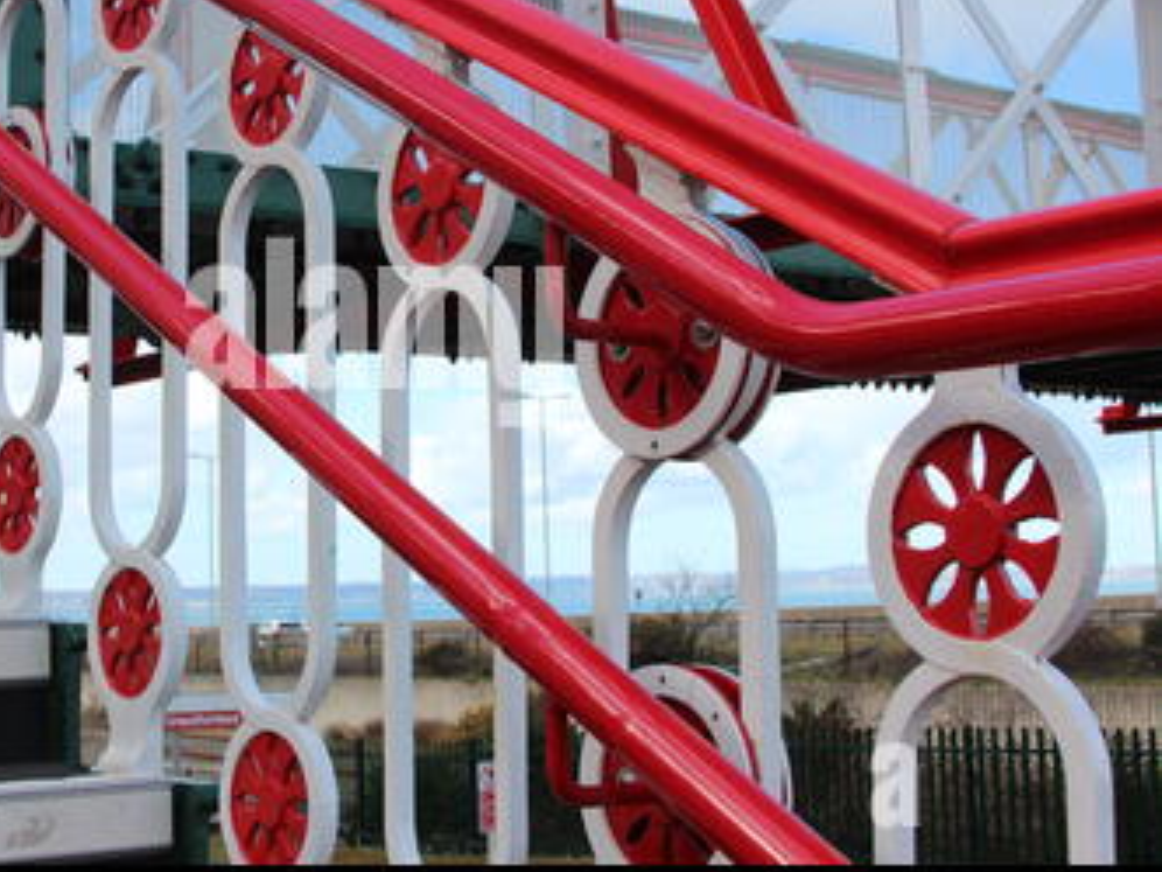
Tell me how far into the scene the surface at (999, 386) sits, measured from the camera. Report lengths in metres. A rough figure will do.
Approx. 1.8 meters.
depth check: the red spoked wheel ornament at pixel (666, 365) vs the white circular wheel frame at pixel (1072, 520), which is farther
The red spoked wheel ornament.
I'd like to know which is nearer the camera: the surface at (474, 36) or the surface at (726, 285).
The surface at (726, 285).
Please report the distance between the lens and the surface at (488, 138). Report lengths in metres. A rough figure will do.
Approx. 2.1 meters.
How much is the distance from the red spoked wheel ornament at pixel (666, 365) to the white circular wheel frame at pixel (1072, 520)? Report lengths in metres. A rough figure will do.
Approx. 0.5 meters.
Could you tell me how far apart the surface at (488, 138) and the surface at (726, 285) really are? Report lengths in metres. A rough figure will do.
Approx. 0.3 meters.
